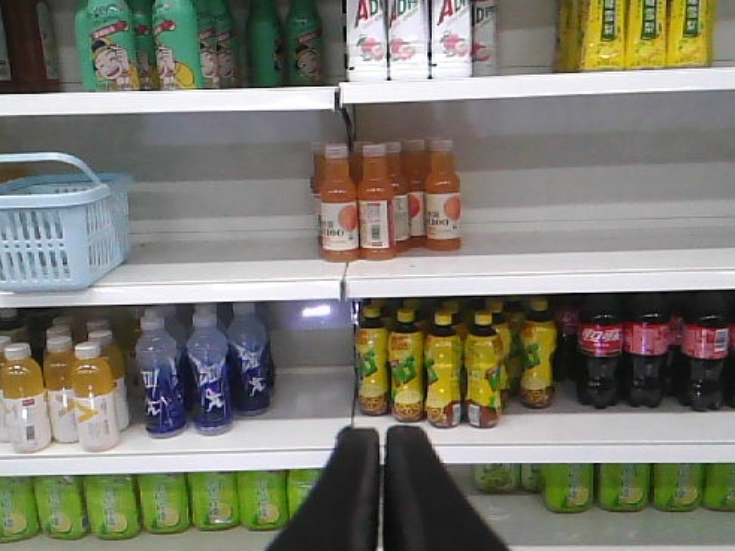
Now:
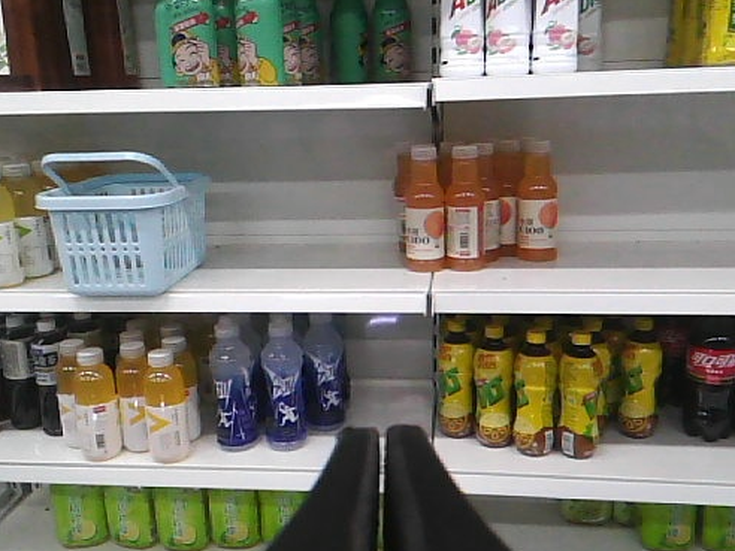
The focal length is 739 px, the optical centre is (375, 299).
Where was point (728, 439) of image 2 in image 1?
[616, 406]
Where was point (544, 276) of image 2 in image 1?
[450, 263]
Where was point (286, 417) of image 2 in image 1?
[212, 403]
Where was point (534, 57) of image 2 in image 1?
[432, 63]
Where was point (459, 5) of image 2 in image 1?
[363, 15]
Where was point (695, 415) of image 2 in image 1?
[587, 386]
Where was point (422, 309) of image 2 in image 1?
[336, 295]
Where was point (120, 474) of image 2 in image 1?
[50, 464]
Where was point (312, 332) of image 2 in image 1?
[237, 322]
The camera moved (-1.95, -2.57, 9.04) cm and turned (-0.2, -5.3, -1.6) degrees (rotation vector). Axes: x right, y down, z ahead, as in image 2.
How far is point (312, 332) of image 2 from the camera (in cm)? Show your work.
Match in image 1: (237, 322)
Lens distortion: small
With the camera's turn undone = (237, 322) rotated by (0.2, 5.3, 1.6) degrees = (306, 316)
Parallax in y = 316 - 332 = -16 px
Pixels from centre = 316 - 299 = 17 px
Depth = (focal length * move down - pixels from centre * move ahead) / parallax = (739 * (-2.57) - 17 * 9.04) / (-16) = (-1899.23 - 153.68) / (-16) = -2052.91 / (-16) = 128.3 cm
